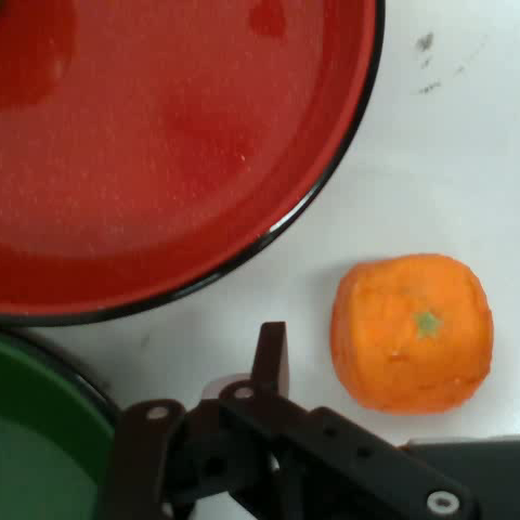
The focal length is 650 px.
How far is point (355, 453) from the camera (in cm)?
10.6
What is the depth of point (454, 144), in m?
0.27
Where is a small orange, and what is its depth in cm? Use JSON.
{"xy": [413, 325], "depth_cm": 21.1}
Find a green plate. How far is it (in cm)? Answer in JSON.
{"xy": [44, 423], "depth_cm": 23.8}
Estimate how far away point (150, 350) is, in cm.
25.6
